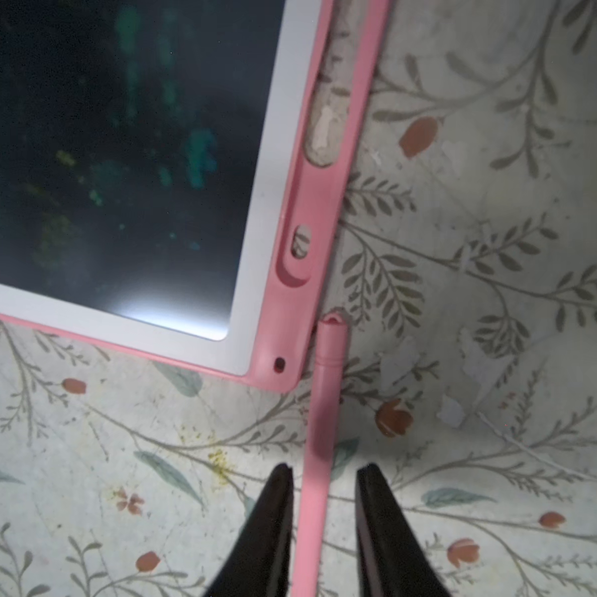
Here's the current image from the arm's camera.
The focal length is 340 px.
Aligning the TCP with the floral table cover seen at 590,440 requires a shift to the right.
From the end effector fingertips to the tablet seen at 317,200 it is 0.075 m.
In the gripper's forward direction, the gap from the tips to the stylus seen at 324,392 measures 0.016 m.
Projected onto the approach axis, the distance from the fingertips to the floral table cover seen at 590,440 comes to 0.015 m.
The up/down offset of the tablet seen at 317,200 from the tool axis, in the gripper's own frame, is 0.068 m up.
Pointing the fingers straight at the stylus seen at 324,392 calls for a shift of 0.003 m left and 0.017 m up.
